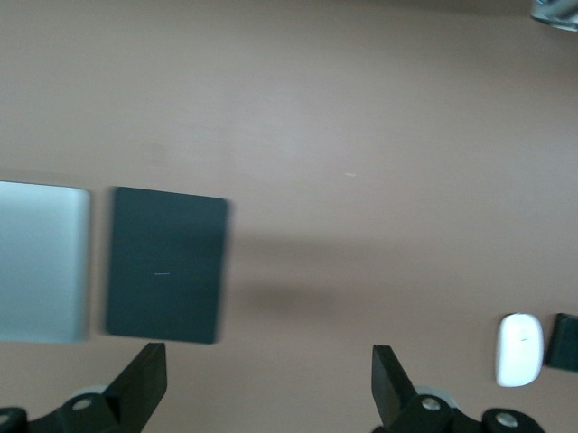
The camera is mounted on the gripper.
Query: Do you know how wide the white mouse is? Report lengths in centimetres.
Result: 6.5 cm.
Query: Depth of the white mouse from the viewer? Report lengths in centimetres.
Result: 50.5 cm.
